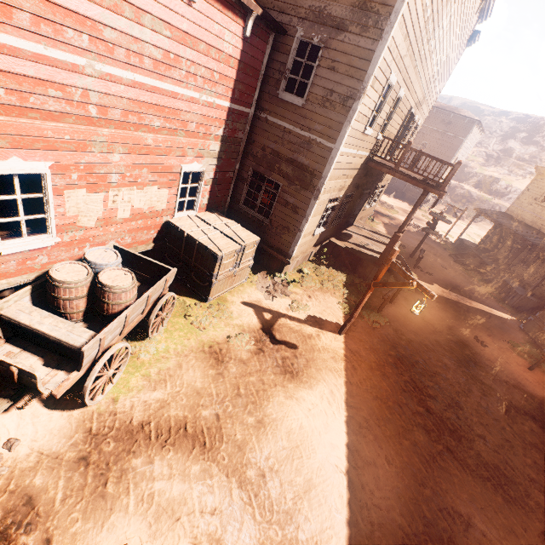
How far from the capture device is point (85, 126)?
5066mm

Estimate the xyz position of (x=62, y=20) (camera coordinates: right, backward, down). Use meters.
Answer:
(-3.14, -4.07, -3.78)

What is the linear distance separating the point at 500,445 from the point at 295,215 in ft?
29.3

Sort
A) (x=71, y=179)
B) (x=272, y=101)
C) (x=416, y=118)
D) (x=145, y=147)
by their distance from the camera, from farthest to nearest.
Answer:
(x=416, y=118) > (x=272, y=101) > (x=145, y=147) > (x=71, y=179)

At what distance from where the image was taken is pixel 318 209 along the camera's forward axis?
31.2 ft

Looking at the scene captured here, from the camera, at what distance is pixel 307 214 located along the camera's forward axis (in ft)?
29.8

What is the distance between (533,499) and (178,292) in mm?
10416

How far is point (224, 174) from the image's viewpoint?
9000 millimetres

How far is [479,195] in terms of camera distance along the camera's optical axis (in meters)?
47.7

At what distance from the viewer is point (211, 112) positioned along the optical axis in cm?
723

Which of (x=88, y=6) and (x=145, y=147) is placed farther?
(x=145, y=147)

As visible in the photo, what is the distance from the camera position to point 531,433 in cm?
837

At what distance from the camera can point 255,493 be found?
188 inches

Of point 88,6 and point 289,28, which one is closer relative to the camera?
point 88,6

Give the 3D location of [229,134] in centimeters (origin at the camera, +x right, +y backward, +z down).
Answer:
(-129, -819, -416)

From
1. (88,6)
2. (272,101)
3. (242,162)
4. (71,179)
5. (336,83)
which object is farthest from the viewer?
(242,162)

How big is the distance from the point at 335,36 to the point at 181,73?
427cm

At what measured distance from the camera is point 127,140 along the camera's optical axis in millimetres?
5812

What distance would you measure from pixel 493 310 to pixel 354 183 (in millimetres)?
11655

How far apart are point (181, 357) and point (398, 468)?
5.47 m

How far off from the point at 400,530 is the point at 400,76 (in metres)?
12.1

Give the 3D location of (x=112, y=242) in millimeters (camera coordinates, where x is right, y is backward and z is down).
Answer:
(-3761, -6418, -712)

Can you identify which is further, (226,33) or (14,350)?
(226,33)
